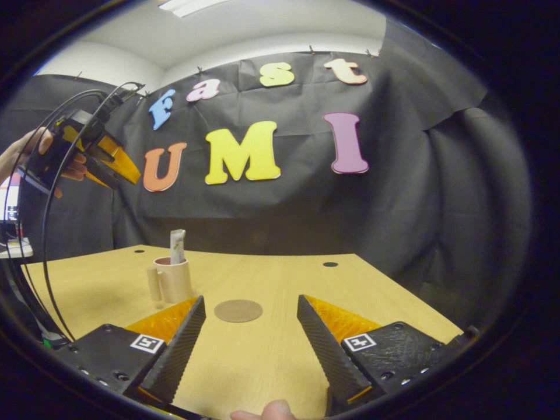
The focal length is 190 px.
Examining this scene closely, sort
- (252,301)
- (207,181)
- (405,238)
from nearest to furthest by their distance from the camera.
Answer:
(252,301) → (405,238) → (207,181)

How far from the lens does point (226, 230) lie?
79.9 cm

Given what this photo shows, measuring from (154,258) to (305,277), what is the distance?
0.614 m

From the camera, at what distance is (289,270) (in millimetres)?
560

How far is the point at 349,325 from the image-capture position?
87 millimetres

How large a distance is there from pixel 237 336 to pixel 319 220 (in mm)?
583

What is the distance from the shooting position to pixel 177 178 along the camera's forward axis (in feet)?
2.864

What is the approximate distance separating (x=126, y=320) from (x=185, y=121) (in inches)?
45.71

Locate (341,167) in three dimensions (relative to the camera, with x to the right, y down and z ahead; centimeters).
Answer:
(24.8, -18.9, 70.0)

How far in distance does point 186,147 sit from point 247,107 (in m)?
0.416

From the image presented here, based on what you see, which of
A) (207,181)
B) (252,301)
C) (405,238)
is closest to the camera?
(252,301)

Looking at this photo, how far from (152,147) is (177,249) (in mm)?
1062

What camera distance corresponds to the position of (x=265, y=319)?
10.74 inches

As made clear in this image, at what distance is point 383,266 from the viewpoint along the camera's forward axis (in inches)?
25.66

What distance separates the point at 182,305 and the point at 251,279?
0.399 m

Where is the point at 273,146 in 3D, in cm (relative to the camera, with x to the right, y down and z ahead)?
(-2.0, -31.8, 78.2)

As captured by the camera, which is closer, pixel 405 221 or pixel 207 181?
pixel 405 221

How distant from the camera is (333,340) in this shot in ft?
0.234

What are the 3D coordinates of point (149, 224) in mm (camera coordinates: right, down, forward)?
(-735, 88, 877)

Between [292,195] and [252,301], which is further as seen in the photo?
[292,195]

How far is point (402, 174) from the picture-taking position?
64.9 cm

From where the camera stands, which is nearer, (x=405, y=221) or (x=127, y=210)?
(x=405, y=221)

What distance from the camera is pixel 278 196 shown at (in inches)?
29.72
